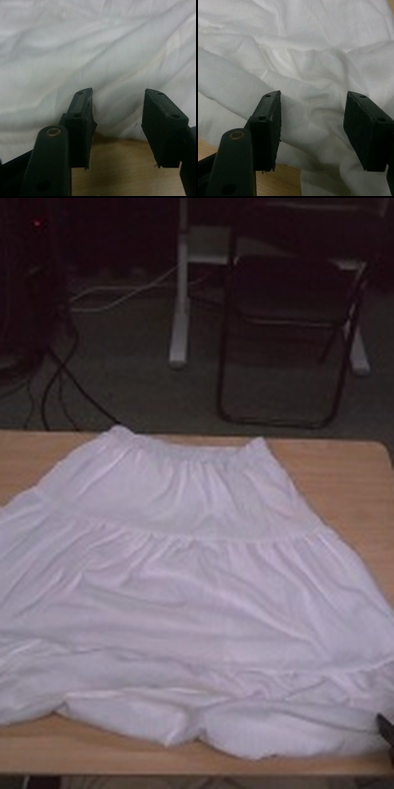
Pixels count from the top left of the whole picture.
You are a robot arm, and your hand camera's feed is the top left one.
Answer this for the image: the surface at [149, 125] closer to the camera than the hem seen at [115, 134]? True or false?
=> true
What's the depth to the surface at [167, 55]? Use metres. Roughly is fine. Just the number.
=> 0.16
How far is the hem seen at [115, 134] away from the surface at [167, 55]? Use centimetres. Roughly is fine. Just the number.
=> 9
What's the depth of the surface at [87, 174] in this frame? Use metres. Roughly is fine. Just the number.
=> 0.15
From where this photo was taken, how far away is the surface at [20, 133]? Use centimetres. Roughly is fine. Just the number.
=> 15
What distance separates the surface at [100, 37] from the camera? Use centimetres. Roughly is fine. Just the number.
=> 17
